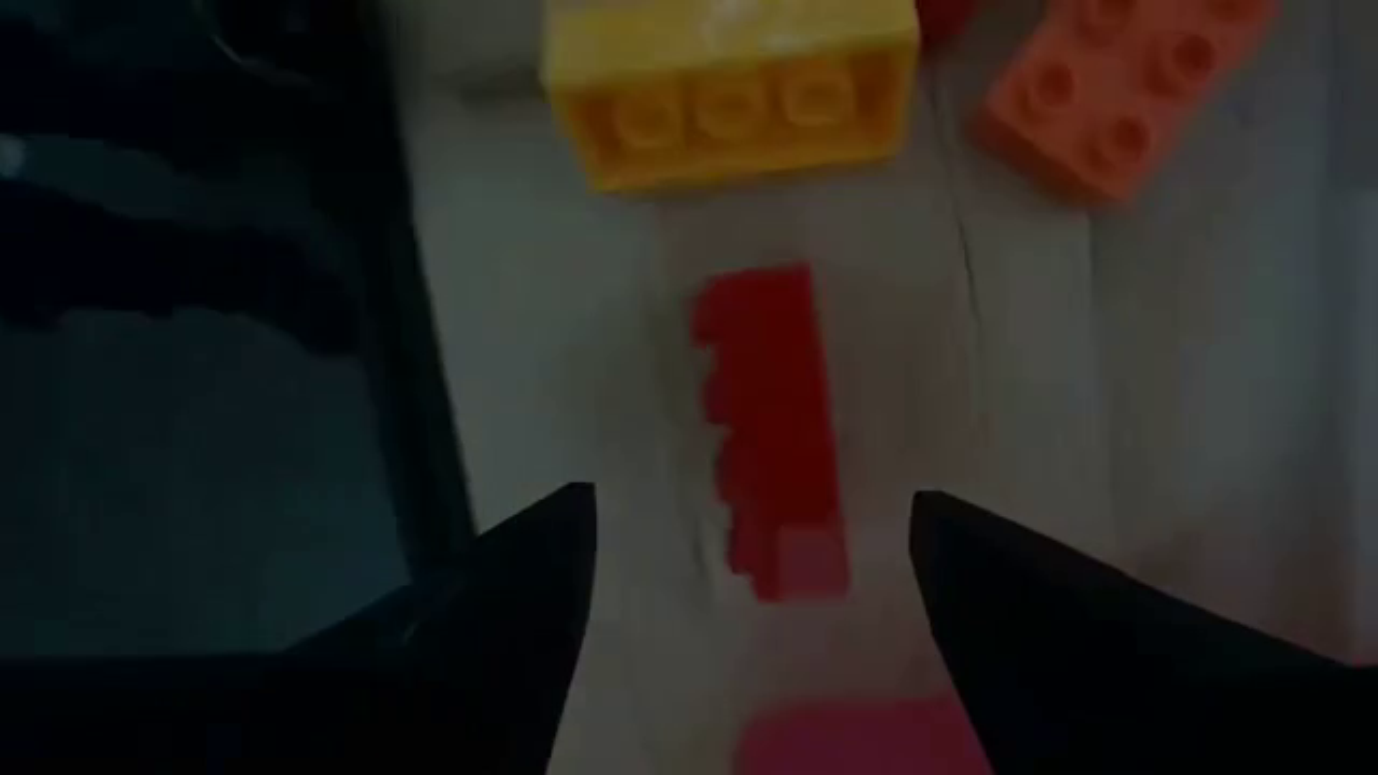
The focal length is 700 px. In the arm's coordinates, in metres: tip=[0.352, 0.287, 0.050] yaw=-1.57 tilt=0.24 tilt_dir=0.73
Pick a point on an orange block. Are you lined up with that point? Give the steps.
Orange block: pixel (1122, 63)
Where the gripper would land: (772, 469)
Error right in the picture ≈ 0.060 m
Error up in the picture ≈ 0.074 m
Picture right, in the arm's axes = (cos(yaw), sin(yaw)) = (cos(-1.57), sin(-1.57)) = (0.001, -1.000)
Picture up, in the arm's axes = (-sin(yaw), cos(yaw)) = (1.000, 0.001)
Move = error right · picture right + error up · picture up = 0.060 · (0.001, -1.000) + 0.074 · (1.000, 0.001) = (0.074, -0.060) m
Goal = tip + move = (0.352, 0.287) + (0.074, -0.060) = (0.426, 0.227) m
Length of the move = √(0.074² + (-0.060)²) = 0.095 m
Lined up (within 0.02 m)? 0.095 ≥ 0.02, so no
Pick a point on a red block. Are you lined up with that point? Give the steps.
Red block: pixel (754, 315)
Where the gripper would land: (772, 469)
Error right in the picture ≈ -0.004 m
Error up in the picture ≈ 0.029 m
Picture right, in the arm's axes = (cos(yaw), sin(yaw)) = (cos(-1.57), sin(-1.57)) = (0.001, -1.000)
Picture up, in the arm's axes = (-sin(yaw), cos(yaw)) = (1.000, 0.001)
Move = error right · picture right + error up · picture up = -0.004 · (0.001, -1.000) + 0.029 · (1.000, 0.001) = (0.029, 0.004) m
Goal = tip + move = (0.352, 0.287) + (0.029, 0.004) = (0.381, 0.291) m
Length of the move = √(0.029² + 0.004²) = 0.029 m
Lined up (within 0.02 m)? 0.029 ≥ 0.02, so no
